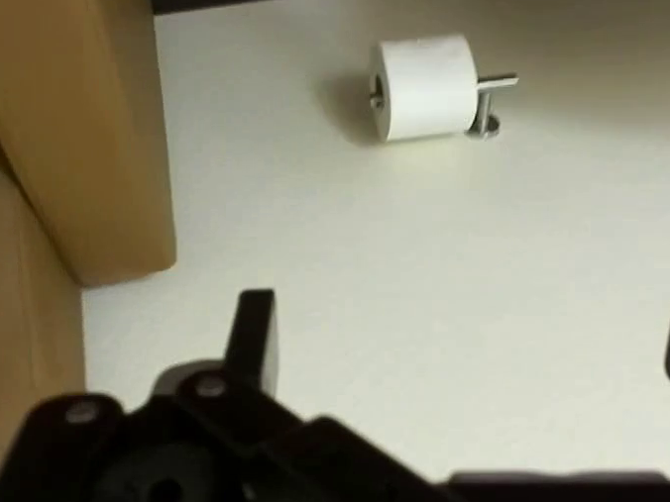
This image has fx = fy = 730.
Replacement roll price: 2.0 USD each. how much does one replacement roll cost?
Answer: One replacement roll costs 2.0 USD.
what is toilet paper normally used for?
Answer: Wiping clean after using the toilet.
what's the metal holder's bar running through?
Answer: The bar runs through the middle of a white paper roll.
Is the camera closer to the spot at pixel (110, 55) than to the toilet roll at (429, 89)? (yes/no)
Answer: yes
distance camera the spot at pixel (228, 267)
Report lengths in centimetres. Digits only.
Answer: 76.8
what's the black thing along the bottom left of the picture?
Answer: It's part of the robot's gripper.
